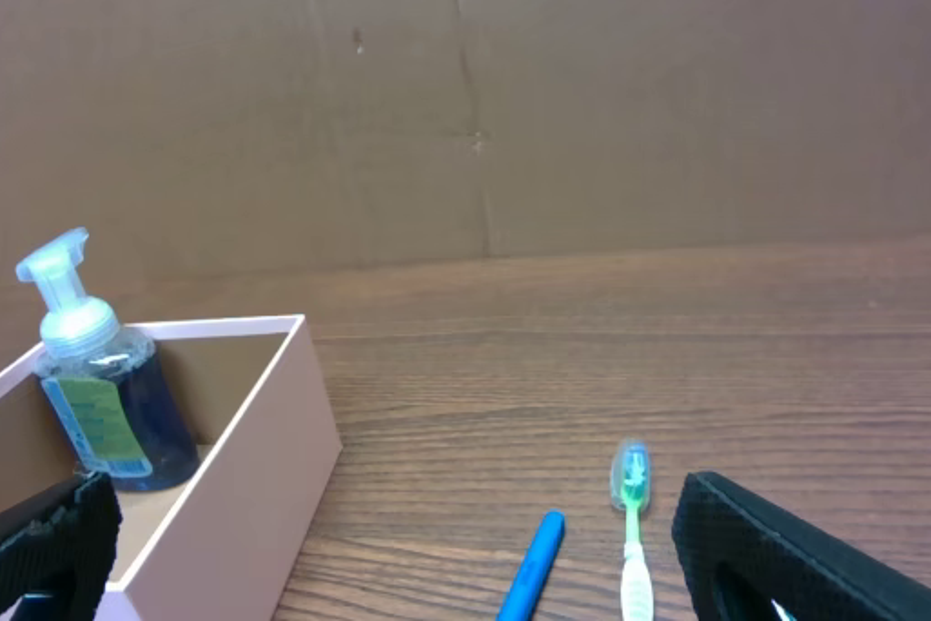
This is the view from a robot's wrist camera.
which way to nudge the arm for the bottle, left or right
left
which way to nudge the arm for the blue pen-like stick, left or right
right
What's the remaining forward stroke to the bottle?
~228 mm
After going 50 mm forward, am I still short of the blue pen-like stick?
yes
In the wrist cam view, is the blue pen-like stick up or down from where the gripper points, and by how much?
down 163 mm
